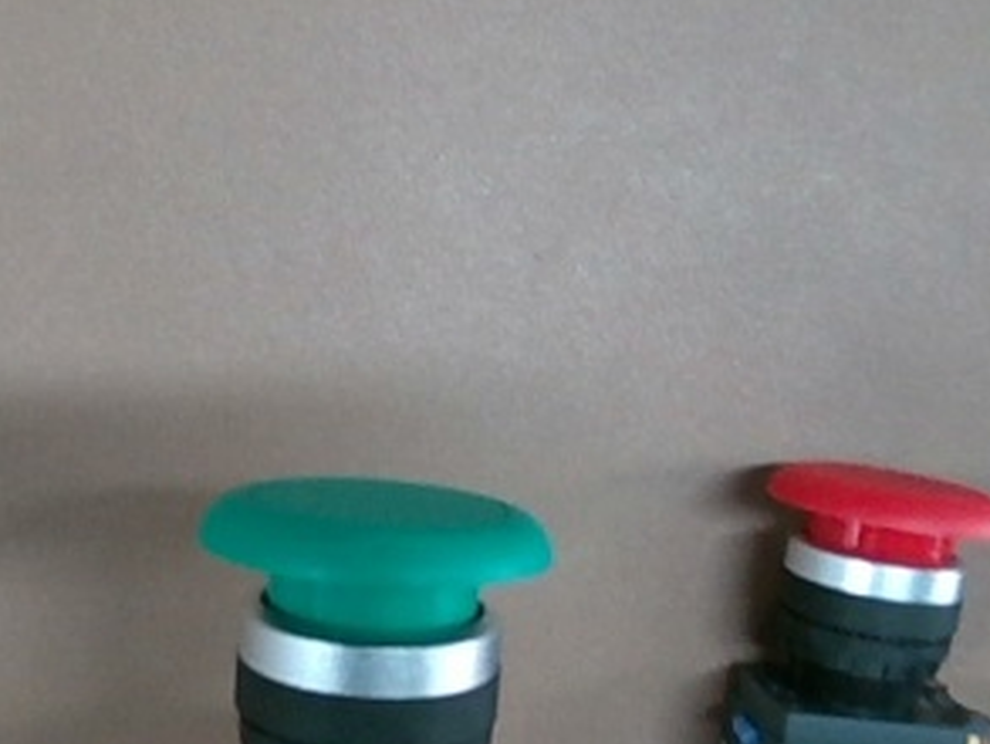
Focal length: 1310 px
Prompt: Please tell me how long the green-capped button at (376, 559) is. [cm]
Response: 3.3 centimetres.

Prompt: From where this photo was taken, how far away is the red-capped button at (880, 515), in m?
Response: 0.200 metres.

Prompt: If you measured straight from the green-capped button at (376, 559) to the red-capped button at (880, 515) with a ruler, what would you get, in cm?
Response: 10.1 centimetres.

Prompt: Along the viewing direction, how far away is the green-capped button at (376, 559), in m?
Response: 0.131 metres.

